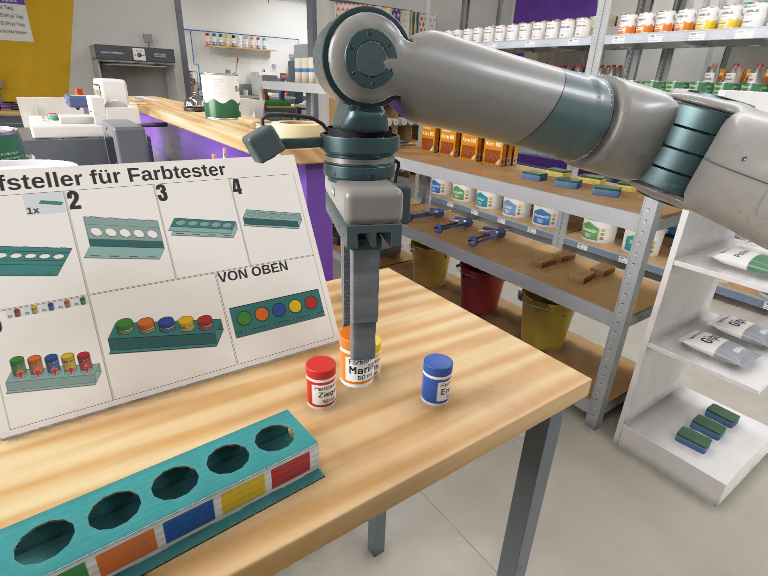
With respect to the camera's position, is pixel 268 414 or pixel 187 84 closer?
pixel 268 414

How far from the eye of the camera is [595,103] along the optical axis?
1.344 ft

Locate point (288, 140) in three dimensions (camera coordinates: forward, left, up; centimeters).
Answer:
(37.7, 7.8, 12.0)

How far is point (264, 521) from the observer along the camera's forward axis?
1.404 feet

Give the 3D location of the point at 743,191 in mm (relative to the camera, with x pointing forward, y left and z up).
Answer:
(341, -264, 71)

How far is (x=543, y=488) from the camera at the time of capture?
29.67 inches

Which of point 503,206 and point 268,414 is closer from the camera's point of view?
point 268,414

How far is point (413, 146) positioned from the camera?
9.658 feet

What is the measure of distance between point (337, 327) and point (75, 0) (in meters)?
5.17

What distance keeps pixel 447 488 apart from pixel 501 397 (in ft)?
3.49

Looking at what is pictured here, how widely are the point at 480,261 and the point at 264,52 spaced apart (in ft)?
28.58

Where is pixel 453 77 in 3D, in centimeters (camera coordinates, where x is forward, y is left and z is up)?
(36.8, -5.5, 16.7)

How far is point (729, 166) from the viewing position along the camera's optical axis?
14.06 inches

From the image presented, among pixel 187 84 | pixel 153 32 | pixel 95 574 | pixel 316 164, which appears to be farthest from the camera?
pixel 187 84

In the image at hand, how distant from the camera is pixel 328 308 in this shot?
2.365 feet

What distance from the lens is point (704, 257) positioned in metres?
1.49

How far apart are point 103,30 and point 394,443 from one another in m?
5.42

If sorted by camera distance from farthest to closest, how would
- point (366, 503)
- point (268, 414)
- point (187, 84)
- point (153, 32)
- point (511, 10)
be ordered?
point (511, 10) > point (187, 84) > point (153, 32) > point (268, 414) > point (366, 503)

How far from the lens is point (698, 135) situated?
413 millimetres

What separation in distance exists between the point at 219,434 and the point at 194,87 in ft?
23.99

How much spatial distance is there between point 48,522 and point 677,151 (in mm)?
632

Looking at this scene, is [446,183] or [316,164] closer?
[316,164]

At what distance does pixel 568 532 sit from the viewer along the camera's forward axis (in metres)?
1.40
